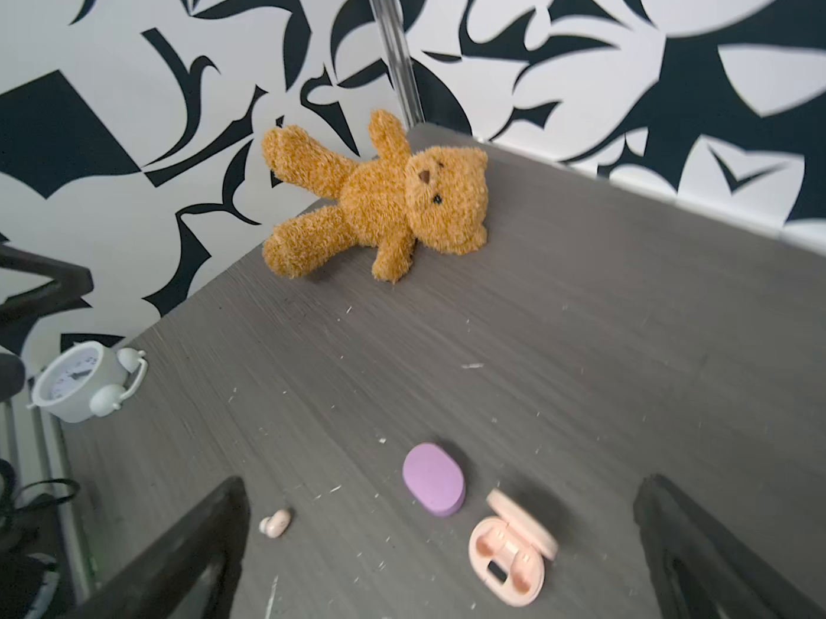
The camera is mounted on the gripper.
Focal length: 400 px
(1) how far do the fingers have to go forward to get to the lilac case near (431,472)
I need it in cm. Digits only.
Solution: 17.3
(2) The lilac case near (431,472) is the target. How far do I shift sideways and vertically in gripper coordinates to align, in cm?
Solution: left: 1.2, down: 21.8
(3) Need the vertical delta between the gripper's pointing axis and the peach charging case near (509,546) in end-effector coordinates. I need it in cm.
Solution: down: 23.1
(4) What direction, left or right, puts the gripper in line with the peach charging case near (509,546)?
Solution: right
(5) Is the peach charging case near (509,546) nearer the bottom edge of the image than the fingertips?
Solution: yes
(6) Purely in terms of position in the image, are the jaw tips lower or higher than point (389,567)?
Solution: higher
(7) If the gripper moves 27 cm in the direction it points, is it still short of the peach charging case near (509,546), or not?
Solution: no
